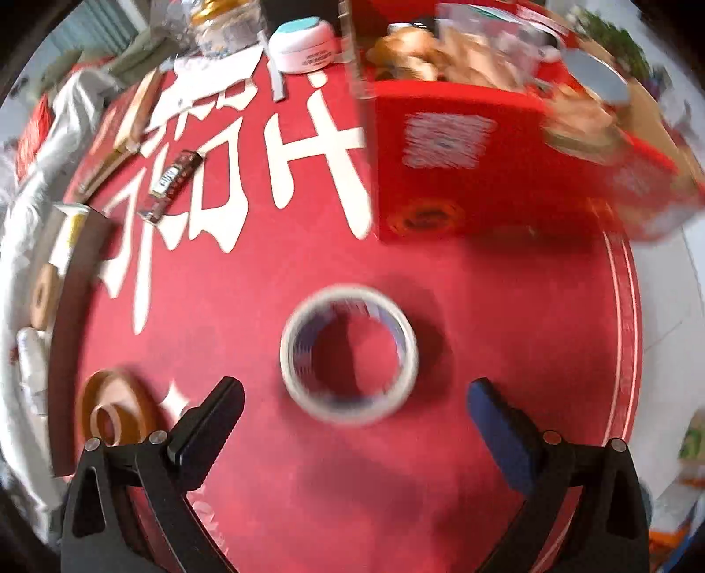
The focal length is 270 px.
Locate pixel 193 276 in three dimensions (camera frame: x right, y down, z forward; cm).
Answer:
(-10.2, -1.6, 14.8)

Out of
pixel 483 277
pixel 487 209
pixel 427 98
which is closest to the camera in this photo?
pixel 427 98

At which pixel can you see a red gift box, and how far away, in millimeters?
(484,167), 76 millimeters

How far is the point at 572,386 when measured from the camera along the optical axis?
111 mm

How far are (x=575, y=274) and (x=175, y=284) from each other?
0.252m

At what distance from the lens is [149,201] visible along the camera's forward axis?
0.519 feet

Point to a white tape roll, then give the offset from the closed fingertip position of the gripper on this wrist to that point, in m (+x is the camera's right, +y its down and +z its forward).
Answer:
(347, 352), offset (-0.005, -0.012, 0.000)

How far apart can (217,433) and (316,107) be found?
0.221 metres

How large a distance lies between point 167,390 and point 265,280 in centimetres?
9.6

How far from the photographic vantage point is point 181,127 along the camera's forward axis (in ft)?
0.631

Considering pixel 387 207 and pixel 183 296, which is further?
pixel 183 296

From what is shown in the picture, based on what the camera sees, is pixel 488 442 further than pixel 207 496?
No

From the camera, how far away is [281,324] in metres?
0.135

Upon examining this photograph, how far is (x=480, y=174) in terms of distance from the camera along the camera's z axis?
0.080m

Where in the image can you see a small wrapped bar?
(172, 185)

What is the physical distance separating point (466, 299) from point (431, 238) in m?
0.036

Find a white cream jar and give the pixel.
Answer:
(304, 44)

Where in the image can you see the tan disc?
(115, 414)

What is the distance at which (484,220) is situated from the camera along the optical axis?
11.4 centimetres

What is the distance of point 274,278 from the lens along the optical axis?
0.464 ft

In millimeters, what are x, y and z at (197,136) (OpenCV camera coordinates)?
(-144, -151, 183)

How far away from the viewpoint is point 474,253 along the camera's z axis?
0.134 m
